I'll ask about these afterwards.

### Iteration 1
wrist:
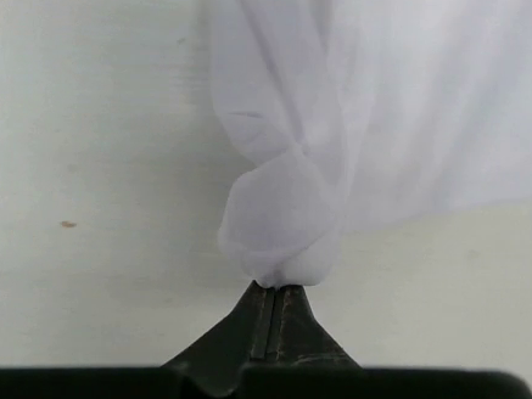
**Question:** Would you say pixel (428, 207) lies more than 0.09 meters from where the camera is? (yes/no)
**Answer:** Yes.

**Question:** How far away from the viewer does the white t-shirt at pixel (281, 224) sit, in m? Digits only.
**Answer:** 0.208

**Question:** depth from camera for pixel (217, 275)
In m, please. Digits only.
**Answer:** 0.239


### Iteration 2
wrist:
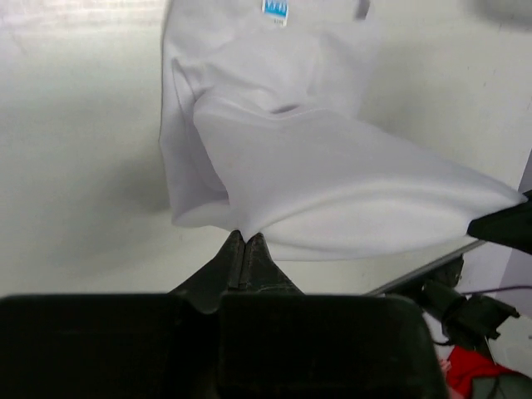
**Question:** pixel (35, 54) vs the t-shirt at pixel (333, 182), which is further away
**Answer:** pixel (35, 54)

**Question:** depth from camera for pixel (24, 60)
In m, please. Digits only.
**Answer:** 0.219

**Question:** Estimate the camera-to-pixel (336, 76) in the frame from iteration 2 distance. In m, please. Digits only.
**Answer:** 0.333

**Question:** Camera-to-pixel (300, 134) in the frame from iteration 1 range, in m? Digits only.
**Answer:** 0.201

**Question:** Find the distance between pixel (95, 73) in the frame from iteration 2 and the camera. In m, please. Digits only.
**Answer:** 0.240

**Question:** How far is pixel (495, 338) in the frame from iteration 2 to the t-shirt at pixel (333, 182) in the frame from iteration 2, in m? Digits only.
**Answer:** 0.455

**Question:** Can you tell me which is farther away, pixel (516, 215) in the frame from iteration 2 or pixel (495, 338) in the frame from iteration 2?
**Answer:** pixel (495, 338) in the frame from iteration 2

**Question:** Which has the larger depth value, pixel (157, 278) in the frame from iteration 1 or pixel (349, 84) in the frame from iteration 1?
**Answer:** pixel (157, 278) in the frame from iteration 1

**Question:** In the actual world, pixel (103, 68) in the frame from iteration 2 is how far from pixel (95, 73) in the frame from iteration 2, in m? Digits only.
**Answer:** 0.006

